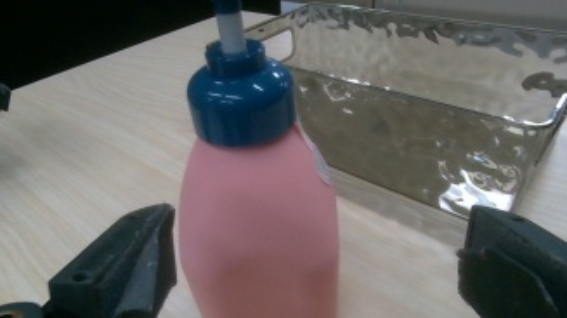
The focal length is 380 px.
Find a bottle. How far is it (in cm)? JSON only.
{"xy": [255, 164], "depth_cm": 13.2}
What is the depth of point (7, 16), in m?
0.774
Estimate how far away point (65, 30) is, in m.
0.893
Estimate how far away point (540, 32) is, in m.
0.288
